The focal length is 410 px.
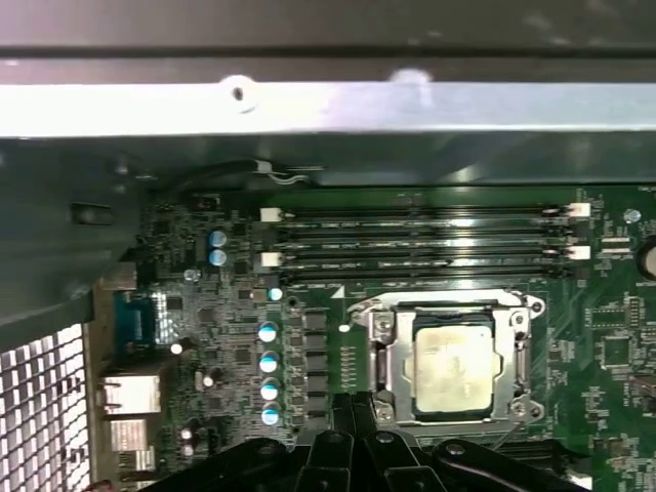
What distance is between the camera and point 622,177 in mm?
202

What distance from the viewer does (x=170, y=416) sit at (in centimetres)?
20.6

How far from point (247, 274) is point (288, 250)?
0.025 meters

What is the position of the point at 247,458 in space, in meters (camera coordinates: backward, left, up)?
(-0.093, 0.018, -0.048)

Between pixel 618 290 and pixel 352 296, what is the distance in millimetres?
144

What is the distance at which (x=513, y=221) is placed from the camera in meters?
0.208

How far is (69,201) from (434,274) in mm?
161

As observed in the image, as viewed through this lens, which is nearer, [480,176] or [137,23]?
[137,23]

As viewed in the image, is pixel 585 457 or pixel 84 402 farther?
pixel 585 457

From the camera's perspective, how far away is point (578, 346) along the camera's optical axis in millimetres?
215

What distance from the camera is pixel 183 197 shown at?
0.662 ft

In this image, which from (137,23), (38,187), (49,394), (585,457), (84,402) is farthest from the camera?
(585,457)

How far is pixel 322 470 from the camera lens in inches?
3.50

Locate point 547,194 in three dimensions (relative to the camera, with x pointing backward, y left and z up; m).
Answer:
(-0.208, -0.114, 0.030)

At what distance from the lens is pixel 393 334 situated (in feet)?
0.672

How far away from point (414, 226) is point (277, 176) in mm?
75

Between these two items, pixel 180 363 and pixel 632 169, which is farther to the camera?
pixel 180 363

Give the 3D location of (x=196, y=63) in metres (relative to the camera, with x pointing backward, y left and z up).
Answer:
(-0.053, 0.017, 0.025)

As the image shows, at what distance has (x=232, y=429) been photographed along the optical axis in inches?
8.18

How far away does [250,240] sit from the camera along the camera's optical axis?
0.204 meters

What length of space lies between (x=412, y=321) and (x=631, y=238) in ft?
0.417

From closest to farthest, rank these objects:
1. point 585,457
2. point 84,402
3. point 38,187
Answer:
point 38,187 < point 84,402 < point 585,457

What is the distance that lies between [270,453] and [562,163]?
14.4cm
